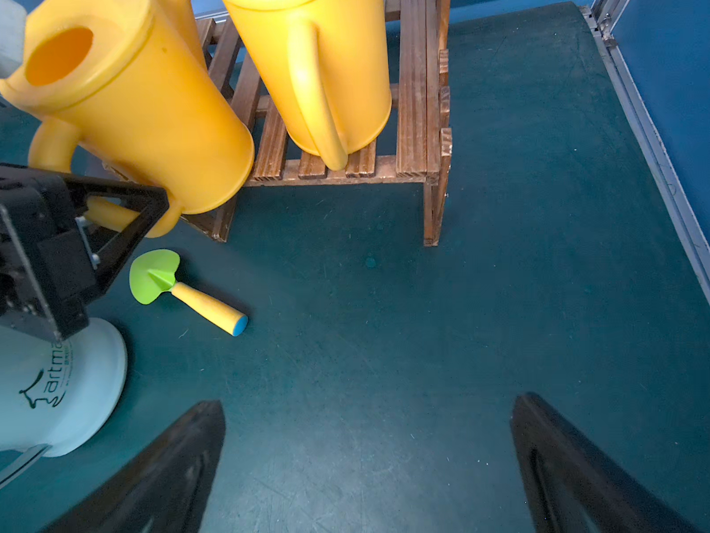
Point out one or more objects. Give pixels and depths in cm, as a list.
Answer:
- tilted yellow watering can (134, 106): 16.3 cm

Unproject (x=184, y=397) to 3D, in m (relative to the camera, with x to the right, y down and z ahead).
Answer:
(-0.202, 0.144, 0.359)

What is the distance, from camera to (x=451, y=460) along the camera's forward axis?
297mm

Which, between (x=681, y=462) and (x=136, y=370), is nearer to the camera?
(x=681, y=462)

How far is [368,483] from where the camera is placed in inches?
11.92

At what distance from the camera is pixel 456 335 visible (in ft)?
1.088

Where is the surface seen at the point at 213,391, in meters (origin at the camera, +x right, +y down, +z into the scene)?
(-0.167, 0.136, 0.356)

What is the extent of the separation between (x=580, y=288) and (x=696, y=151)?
0.751ft

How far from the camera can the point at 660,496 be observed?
26.6 centimetres

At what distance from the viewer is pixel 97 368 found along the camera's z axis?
344 mm

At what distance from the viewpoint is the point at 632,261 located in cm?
32.4

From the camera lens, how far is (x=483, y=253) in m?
0.353

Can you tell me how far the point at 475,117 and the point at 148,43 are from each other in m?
0.392

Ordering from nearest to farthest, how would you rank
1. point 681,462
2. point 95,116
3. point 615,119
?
point 95,116 < point 681,462 < point 615,119

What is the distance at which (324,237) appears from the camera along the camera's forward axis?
0.395 m

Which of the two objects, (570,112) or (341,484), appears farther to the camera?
(570,112)

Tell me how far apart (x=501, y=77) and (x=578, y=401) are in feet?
1.319

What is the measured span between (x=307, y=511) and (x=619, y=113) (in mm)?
568
